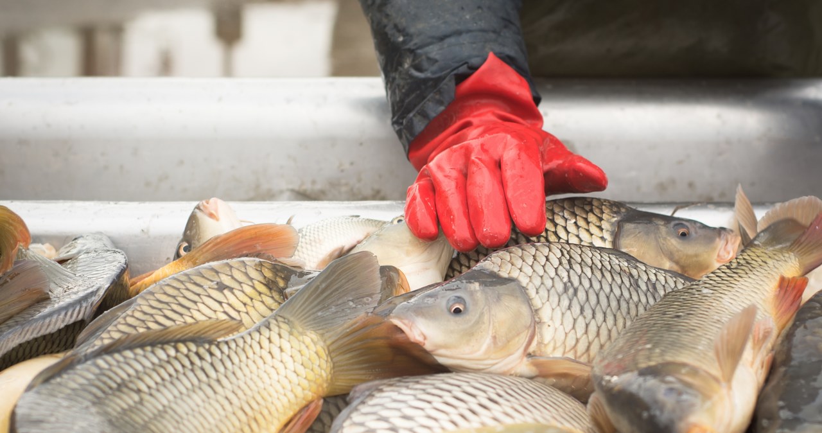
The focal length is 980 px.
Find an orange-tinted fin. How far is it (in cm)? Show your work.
Location: (228, 250)
Edge pixels: (132, 279), (295, 230)
Apparent span = √((295 − 132)² + (279 − 230)²) = 170 px
Actual span ≈ 12.8 cm
Depth = focal length × actual span / apparent span = 980 × 12.8 / 170 = 73.8 cm
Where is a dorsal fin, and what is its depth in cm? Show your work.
Location: (146, 339)
Edge pixels: (29, 383), (241, 323)
Apparent span = √((241 − 29)² + (383 − 323)²) = 220 px
Actual span ≈ 12.9 cm
Depth = focal length × actual span / apparent span = 980 × 12.9 / 220 = 57.5 cm
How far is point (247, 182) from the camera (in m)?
1.142
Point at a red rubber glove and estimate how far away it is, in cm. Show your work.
Location: (490, 164)
Edge pixels: (425, 238), (537, 109)
Apparent span = √((537 − 425)² + (238 − 109)²) = 171 px
Actual span ≈ 13.9 cm
Depth = focal length × actual span / apparent span = 980 × 13.9 / 171 = 79.7 cm
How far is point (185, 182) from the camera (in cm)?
113.4
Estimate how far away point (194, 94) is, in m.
1.168
